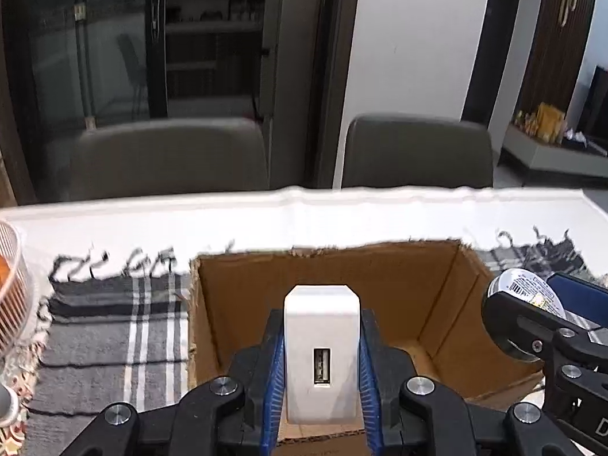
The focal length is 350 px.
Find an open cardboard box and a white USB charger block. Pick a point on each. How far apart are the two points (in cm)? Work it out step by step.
Open cardboard box: pixel (438, 276), depth ≈ 32.0 cm
White USB charger block: pixel (322, 352), depth ≈ 9.4 cm
Offset in the image plane ≈ 11.2 cm
Depth offset = 32.0 - 9.4 = 22.6 cm
Distance = √(offset in the image plane² + depth offset²) = √(11.2² + 22.6²) = 25.2 cm
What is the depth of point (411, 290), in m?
0.322
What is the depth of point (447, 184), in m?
0.732
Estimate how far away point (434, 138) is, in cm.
71.2
